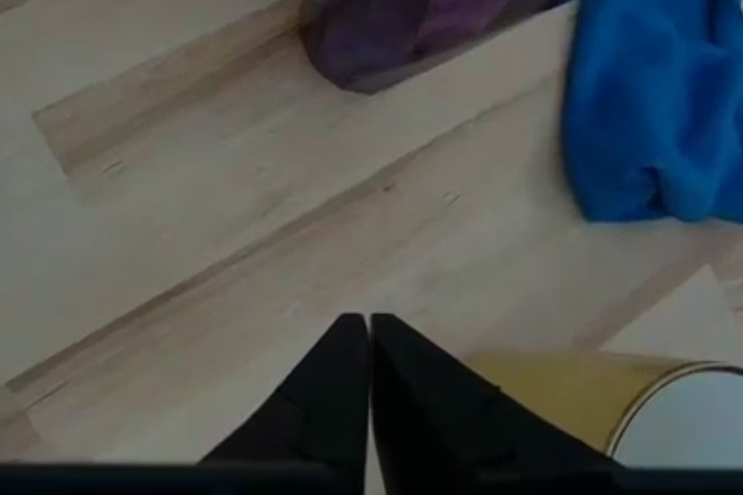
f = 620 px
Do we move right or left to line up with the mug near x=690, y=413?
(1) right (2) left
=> 1
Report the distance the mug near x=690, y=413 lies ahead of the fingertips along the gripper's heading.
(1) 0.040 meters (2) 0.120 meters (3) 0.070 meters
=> 3
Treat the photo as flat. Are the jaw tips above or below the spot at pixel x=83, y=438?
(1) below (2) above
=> 2
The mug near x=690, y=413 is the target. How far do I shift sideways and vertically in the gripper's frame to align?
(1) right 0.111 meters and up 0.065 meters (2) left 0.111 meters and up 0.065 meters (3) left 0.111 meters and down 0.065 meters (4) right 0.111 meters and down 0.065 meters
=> 4
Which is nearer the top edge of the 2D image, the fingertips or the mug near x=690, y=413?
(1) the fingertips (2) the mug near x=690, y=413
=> 1
